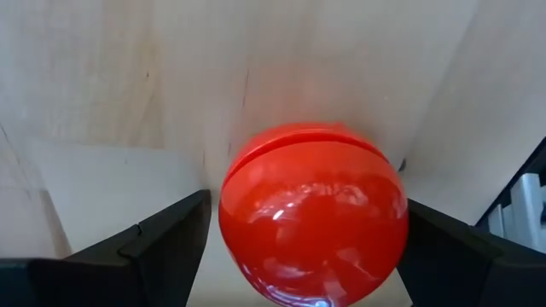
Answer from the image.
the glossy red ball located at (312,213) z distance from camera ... 6.6 cm
